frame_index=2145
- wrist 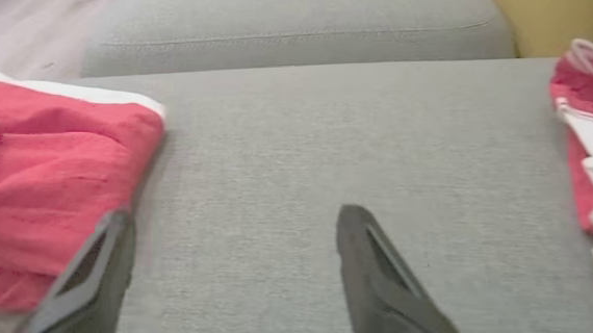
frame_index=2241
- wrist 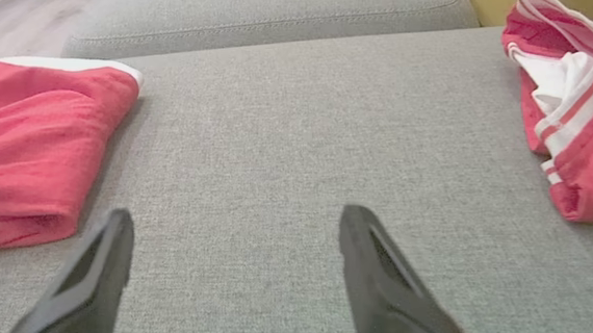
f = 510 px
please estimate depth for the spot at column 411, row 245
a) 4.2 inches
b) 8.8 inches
b
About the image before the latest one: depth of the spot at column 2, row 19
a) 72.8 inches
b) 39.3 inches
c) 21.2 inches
a
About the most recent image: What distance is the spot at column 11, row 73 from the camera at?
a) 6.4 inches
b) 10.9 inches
b
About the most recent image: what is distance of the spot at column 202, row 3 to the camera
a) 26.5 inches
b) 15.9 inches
a
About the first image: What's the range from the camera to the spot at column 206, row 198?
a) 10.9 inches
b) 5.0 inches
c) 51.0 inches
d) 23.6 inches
a
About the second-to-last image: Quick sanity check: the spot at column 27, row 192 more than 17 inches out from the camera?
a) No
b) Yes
a
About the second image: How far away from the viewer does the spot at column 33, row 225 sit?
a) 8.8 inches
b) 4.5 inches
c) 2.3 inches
a
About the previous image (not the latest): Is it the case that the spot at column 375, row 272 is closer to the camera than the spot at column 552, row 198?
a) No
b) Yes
b
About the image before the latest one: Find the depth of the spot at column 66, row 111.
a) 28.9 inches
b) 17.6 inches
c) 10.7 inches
c
